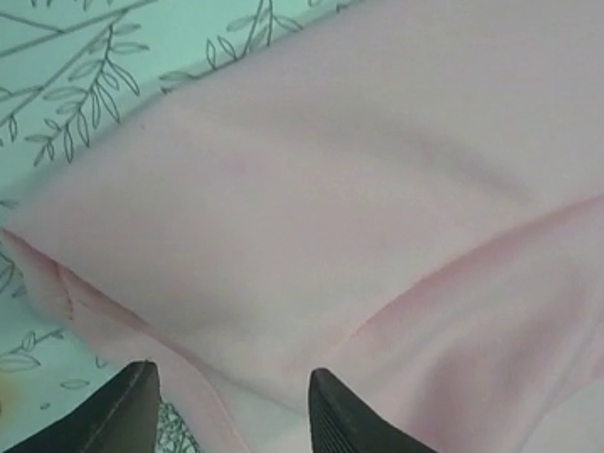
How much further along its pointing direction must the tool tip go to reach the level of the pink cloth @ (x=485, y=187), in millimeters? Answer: 71 mm
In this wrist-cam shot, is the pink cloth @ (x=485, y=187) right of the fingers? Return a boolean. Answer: true
